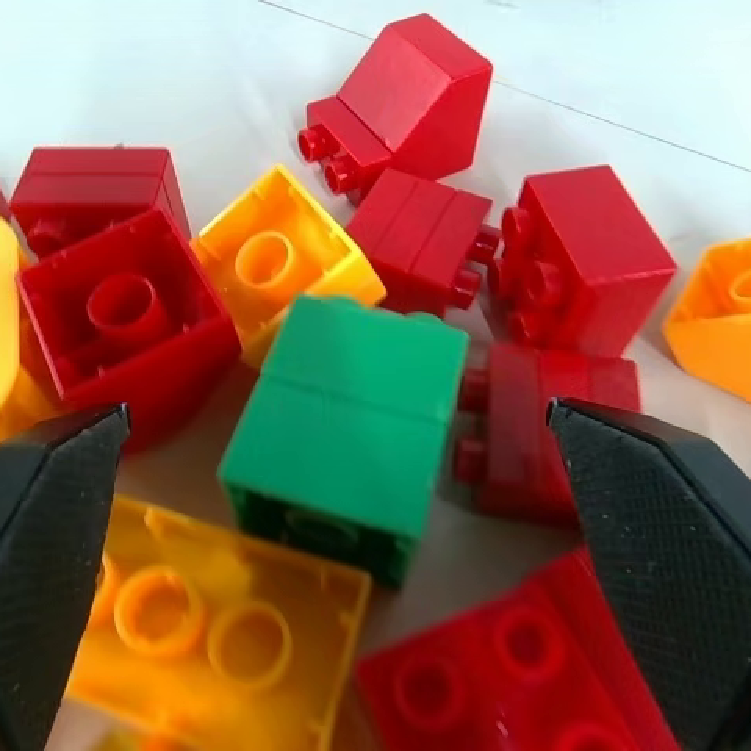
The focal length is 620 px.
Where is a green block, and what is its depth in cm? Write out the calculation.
Pixel: (329, 468)
Opposite edges: (254, 392), (440, 462)
Apparent span = √((440 − 254)² + (462 − 392)²) = 199 px
Real span ≈ 3.3 cm
Depth = focal length × real span ÷ apparent span = 620 × 3.3 ÷ 199 = 10.3 cm
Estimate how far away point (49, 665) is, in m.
0.071
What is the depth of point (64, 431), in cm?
8.3
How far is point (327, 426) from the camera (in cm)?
10.1
